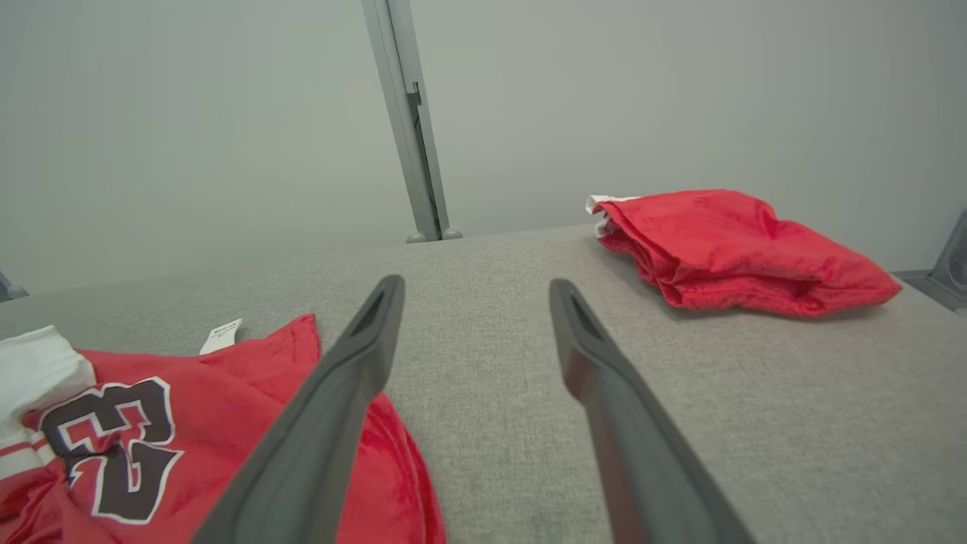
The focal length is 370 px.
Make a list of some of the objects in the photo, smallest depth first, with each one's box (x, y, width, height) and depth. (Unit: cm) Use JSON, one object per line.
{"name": "red sports jersey", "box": [0, 315, 445, 227], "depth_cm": 18.1}
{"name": "folded red cloth", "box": [588, 190, 313, 127], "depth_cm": 24.1}

